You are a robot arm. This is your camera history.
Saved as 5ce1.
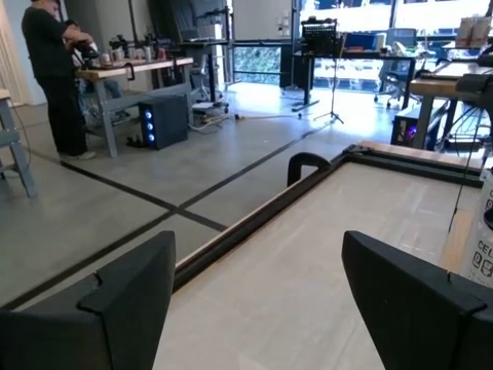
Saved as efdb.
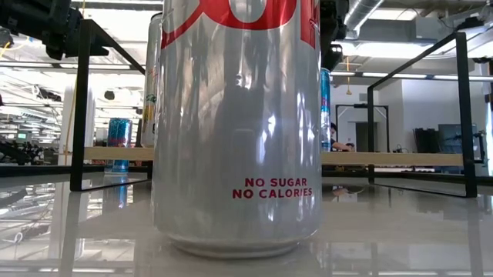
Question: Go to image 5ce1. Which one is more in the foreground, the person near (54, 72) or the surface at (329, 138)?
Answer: The person near (54, 72) is closer to the camera.

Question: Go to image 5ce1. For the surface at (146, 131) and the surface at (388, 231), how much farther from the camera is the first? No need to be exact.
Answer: That's about 2.6m.

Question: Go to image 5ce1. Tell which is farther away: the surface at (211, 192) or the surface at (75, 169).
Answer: the surface at (75, 169)

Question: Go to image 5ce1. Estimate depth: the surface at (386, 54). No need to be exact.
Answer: Roughly 3.3m.

